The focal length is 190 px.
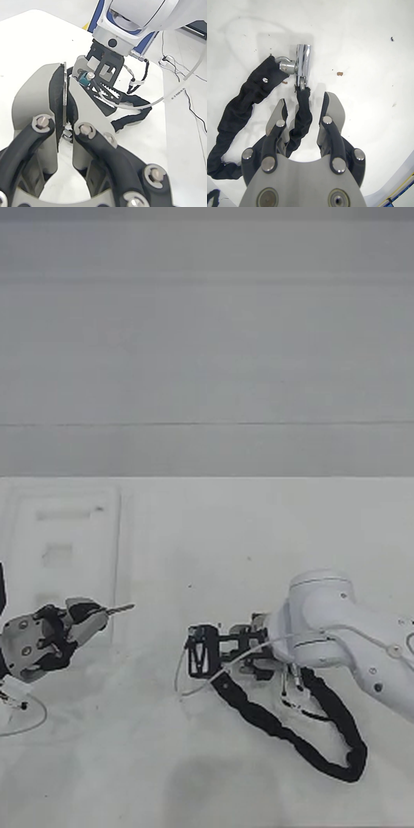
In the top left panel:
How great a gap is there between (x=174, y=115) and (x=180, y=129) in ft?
0.476

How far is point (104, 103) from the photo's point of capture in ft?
0.837

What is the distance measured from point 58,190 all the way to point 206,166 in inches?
55.41

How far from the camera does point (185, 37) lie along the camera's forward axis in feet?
12.065

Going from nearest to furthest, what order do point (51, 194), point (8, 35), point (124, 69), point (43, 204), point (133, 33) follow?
point (43, 204) → point (51, 194) → point (133, 33) → point (8, 35) → point (124, 69)

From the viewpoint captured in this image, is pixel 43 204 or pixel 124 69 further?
pixel 124 69

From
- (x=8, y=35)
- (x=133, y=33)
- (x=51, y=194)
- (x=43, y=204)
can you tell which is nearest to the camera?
(x=43, y=204)

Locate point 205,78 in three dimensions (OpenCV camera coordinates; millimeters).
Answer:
(1257, -314, 2560)

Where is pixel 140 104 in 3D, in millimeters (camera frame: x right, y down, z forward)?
(96, 2, 528)

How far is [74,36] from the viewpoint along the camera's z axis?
693 millimetres

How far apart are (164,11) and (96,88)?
15.3 cm

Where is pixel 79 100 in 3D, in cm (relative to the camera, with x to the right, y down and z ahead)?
(-1.4, -0.2, 10.9)

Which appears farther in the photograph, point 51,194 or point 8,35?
point 8,35

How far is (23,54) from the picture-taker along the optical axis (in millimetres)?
488

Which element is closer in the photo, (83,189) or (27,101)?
(27,101)

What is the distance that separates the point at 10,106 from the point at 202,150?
1523 millimetres

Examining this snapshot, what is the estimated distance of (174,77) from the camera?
2230 mm

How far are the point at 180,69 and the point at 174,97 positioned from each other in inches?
26.66

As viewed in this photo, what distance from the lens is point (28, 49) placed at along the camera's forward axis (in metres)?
0.513

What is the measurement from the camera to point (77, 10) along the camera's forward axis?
2579 millimetres

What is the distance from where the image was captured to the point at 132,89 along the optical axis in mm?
575

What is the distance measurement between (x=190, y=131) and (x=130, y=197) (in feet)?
5.674

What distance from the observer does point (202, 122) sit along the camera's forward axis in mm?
1821
